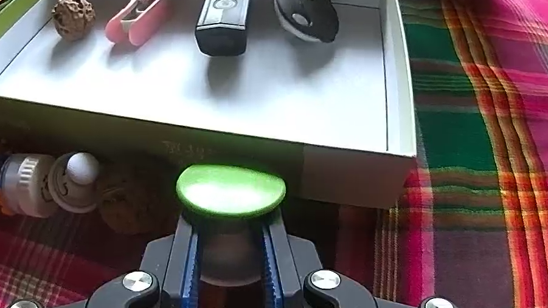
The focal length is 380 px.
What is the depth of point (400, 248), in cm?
12.3
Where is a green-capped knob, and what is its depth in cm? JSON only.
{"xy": [216, 191], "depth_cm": 11.0}
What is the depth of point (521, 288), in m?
0.100
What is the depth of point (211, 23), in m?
0.190
